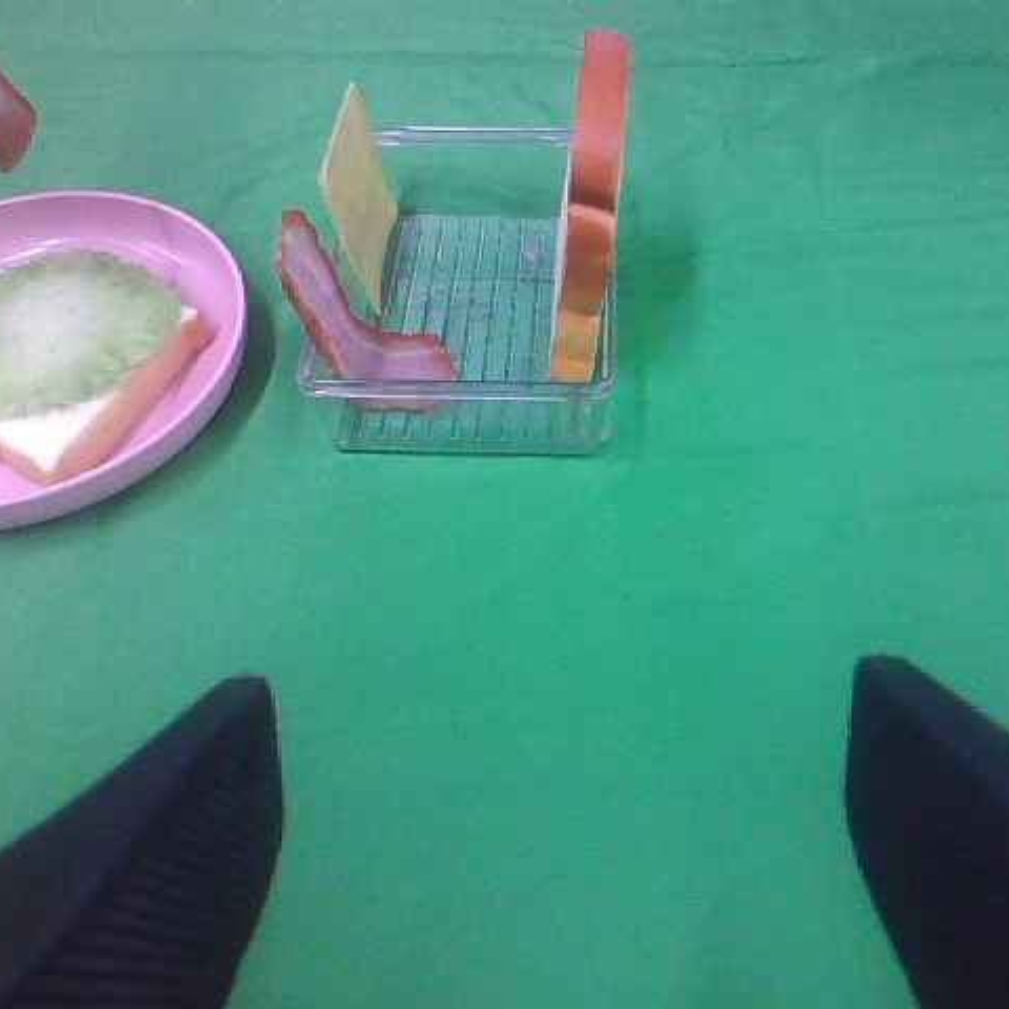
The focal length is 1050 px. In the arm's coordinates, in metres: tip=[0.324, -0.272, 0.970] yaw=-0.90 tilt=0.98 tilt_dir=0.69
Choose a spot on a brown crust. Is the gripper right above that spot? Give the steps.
Brown crust: pixel (95, 442)
Spot straight below the gripper: below the image
Gap right in the image ≈ -0.195 m
Gap up in the image ≈ 0.229 m
Image right, in the arm's axes = (cos(yaw), sin(yaw)) = (cos(-0.90), sin(-0.90)) = (0.622, -0.783)
Image up, in the arm's axes = (-sin(yaw), cos(yaw)) = (0.783, 0.622)
Move = gap right · image right + gap up · image up = -0.195 · (0.622, -0.783) + 0.229 · (0.783, 0.622) = (0.058, 0.295) m
Target = tip + move = (0.324, -0.272) + (0.058, 0.295) = (0.382, 0.023) m
Distance to move = √(0.058² + 0.295²) = 0.301 m
Lined up (within 0.02 m)? 0.301 ≥ 0.02, so no
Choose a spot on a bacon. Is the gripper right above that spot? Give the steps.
Bacon: pixel (356, 347)
Spot straight below the gripper: below the image
Gap right in the image ≈ -0.089 m
Gap up in the image ≈ 0.284 m
Image right, in the arm's axes = (cos(yaw), sin(yaw)) = (cos(-0.90), sin(-0.90)) = (0.622, -0.783)
Image up, in the arm's axes = (-sin(yaw), cos(yaw)) = (0.783, 0.622)
Move = gap right · image right + gap up · image up = -0.089 · (0.622, -0.783) + 0.284 · (0.783, 0.622) = (0.167, 0.246) m
Target = tip + move = (0.324, -0.272) + (0.167, 0.246) = (0.491, -0.026) m
Distance to move = √(0.167² + 0.246²) = 0.297 m
Lined up (within 0.02 m)? 0.297 ≥ 0.02, so no
